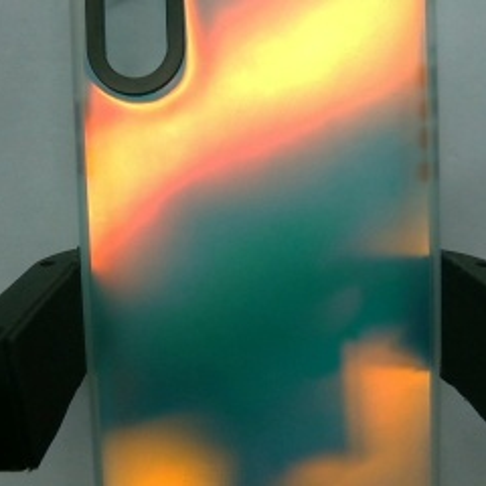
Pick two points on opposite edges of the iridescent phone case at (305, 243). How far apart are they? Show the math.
Actual size ~ 6.0 cm
Edges: (88, 243), (432, 243)
Size in the image = 432 - 88 = 344 px
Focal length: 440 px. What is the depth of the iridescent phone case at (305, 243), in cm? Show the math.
Distance = focal length * actual size / size in the image = 440 * 6.0 / 344 = 7.7 cm
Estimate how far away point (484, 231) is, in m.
0.136
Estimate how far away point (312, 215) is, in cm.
7.7
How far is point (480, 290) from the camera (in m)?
0.079
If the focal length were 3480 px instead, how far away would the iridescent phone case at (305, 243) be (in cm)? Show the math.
Distance = focal length * actual size / size in the image = 3480 * 6.0 / 344 = 60.7 cm
